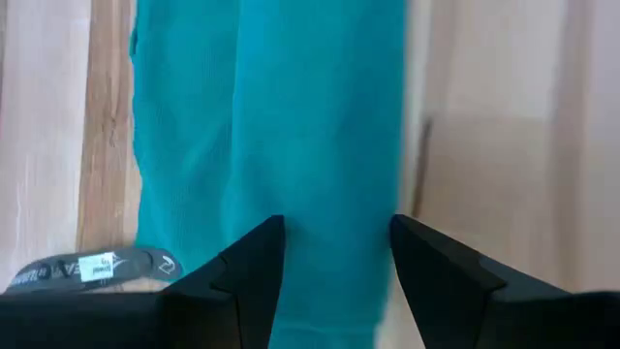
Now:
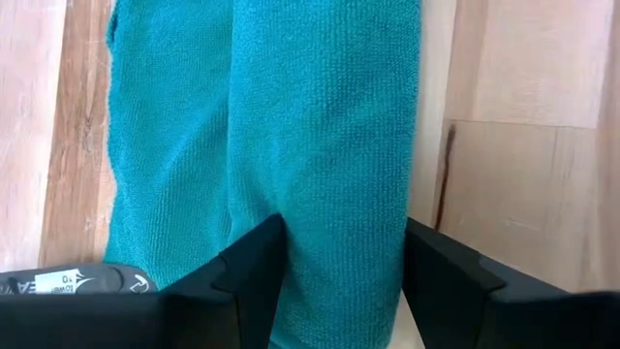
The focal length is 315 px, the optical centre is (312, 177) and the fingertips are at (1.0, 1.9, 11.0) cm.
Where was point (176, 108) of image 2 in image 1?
[193, 113]
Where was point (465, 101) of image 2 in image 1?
[439, 99]
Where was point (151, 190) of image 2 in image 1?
[173, 185]
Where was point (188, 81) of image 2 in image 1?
[202, 90]
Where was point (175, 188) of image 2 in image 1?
[195, 184]
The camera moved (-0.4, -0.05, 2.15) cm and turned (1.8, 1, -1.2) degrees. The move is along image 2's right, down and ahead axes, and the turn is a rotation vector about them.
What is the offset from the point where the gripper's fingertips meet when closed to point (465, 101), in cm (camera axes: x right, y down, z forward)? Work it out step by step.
Same point in image 1: (439, 99)
Lens distortion: small
With the camera's turn undone = (439, 99) rotated by (-1.8, -1, 1.2) degrees = (433, 112)
Disparity in x = 433 - 465 = -32 px
Pixels from centre = 433 - 312 = 121 px
Depth = (focal length × move right - pixels from centre × move ahead) / disparity = (315 × (-0.4) - 121 × 2.15) / (-32) = (-126 - 260.15) / (-32) = -386.15 / (-32) = 12.1 cm
Right of the camera = (x - centre x) × depth / focal length = (465 - 312) × 12.1 / 315 = 5.9 cm
Down from the camera = (y - centre y) × depth / focal length = (101 - 177) × 12.1 / 315 = -2.9 cm
Offset = (right, down, depth) - fingertips = (5.9, -2.9, 12.1) - (1.0, 1.9, 11.0) = (4.9, -4.8, 1.1) cm
If I closed now, would that point be between the fingertips? no
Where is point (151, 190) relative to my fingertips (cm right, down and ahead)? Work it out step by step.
Same point in image 1: (173, 185)
Lens distortion: small
With the camera's turn undone = (173, 185) rotated by (-1.8, -1, 1.2) degrees = (166, 192)
Disparity in x = 166 - 151 = 15 px
Pixels from centre = 166 - 312 = -146 px
Depth = (focal length × move right - pixels from centre × move ahead) / disparity = (315 × (-0.4) - (-146) × 2.15) / 15 = (-126 - (-313.9)) / 15 = 187.9 / 15 = 12.5 cm
Right of the camera = (x - centre x) × depth / focal length = (151 - 312) × 12.5 / 315 = -6.4 cm
Down from the camera = (y - centre y) × depth / focal length = (190 - 177) × 12.5 / 315 = 0.5 cm
Offset = (right, down, depth) - fingertips = (-6.4, 0.5, 12.5) - (1.0, 1.9, 11.0) = (-7.4, -1.4, 1.5) cm
If I closed now, would that point be between the fingertips? no
